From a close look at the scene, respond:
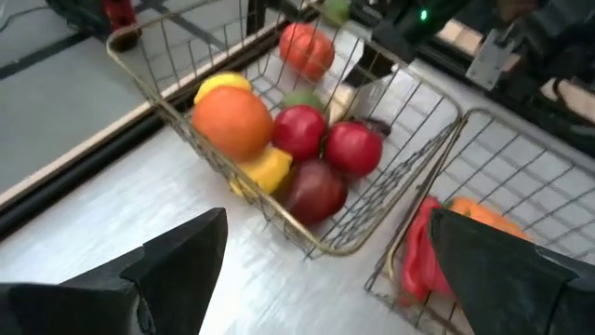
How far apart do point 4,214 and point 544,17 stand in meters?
0.69

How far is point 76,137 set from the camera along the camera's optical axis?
129.3cm

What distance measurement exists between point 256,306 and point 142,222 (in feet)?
0.48

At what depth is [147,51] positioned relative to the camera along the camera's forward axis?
1587 mm

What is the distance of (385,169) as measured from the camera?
400mm

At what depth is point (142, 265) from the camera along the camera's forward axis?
2.55 inches

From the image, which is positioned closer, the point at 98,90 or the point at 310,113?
the point at 310,113

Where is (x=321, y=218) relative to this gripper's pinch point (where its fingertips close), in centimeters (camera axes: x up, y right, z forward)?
(-2.8, 1.1, 19.2)

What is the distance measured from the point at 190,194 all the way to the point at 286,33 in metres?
0.26

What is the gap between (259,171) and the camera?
310 mm

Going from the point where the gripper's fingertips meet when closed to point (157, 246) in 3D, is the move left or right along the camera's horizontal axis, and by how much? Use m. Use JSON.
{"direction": "left", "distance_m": 0.046}

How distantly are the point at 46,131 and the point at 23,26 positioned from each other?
718 mm

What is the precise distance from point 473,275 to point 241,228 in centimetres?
27.2

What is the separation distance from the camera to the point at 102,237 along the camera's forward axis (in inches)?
11.73

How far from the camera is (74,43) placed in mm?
1548

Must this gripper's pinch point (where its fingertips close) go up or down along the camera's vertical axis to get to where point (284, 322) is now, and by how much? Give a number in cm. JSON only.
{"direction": "down", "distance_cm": 12.7}

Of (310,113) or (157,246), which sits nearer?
(157,246)

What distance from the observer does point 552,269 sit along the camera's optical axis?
0.06m

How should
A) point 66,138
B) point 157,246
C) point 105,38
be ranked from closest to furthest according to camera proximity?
point 157,246
point 66,138
point 105,38

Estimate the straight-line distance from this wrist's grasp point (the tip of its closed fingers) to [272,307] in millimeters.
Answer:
219

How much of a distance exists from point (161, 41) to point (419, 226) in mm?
1768

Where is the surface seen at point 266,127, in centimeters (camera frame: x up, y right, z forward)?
(4.4, -3.4, 30.4)

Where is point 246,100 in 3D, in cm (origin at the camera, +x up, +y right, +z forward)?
(6.7, -5.1, 28.8)

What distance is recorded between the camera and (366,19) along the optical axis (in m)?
0.56

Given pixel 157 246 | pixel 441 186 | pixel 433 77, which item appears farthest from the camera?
pixel 433 77

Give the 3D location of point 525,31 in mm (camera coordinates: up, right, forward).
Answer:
(215, 347, 459)

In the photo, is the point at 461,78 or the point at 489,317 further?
the point at 461,78
